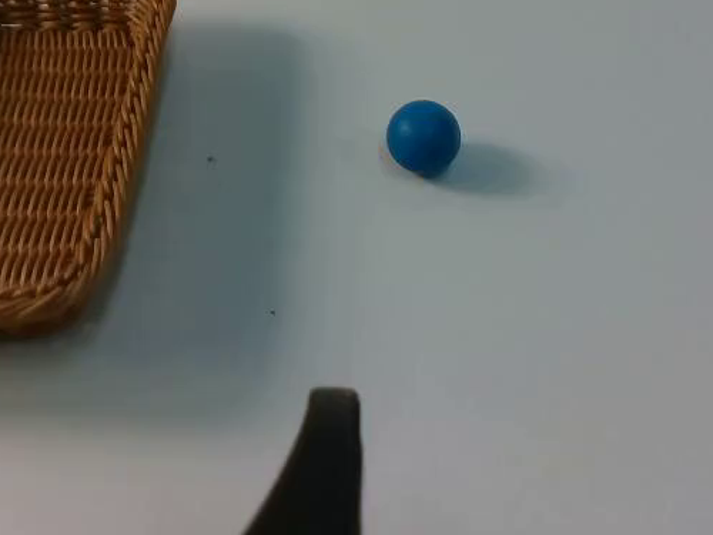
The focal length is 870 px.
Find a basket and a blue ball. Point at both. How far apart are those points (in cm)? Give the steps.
Basket: pixel (6, 46), depth ~ 59.6 cm
Blue ball: pixel (425, 134), depth ~ 50.0 cm
Gap in the image plane ~ 28.2 cm
Depth gap = 59.6 - 50.0 = 9.6 cm
Straight-line distance = sqrt(gap in the image plane**2 + depth gap**2) = sqrt(28.2**2 + 9.6**2) = 29.8 cm
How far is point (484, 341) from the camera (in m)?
0.451
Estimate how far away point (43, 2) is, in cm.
59.5
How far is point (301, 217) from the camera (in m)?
0.508
